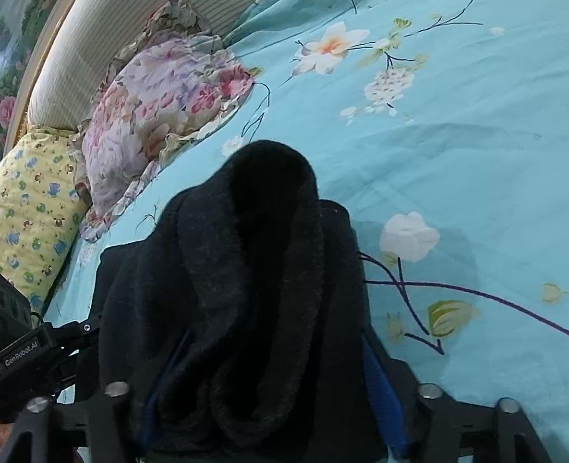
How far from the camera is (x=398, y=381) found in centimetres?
7.9

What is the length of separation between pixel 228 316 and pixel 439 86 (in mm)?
189

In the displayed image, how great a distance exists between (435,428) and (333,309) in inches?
2.50

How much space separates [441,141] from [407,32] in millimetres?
166

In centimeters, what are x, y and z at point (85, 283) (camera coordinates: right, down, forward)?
(-35.4, 8.7, 43.6)

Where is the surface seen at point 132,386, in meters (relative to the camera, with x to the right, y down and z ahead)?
(-0.047, 0.047, 0.073)

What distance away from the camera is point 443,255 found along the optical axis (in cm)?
11.0

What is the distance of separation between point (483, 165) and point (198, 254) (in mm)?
134

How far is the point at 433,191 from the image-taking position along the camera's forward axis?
12.9 centimetres

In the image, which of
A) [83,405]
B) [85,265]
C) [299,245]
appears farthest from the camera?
[85,265]

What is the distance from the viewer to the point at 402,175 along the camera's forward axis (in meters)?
0.15

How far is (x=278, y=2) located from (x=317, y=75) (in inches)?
8.06

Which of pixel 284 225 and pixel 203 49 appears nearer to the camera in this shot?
pixel 284 225

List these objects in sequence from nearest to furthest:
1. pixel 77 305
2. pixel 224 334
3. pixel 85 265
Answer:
pixel 224 334, pixel 77 305, pixel 85 265

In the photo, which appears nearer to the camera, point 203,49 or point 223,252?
point 223,252

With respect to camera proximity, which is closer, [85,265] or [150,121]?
[150,121]

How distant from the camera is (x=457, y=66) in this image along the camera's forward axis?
158 mm

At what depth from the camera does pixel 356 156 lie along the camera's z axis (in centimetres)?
18.2

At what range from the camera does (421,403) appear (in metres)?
0.07

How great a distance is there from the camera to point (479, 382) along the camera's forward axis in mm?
74

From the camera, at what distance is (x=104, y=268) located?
8.98 inches

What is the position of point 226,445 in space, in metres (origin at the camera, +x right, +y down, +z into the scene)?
(-0.023, 0.089, 0.098)

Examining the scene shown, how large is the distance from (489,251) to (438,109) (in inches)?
3.97
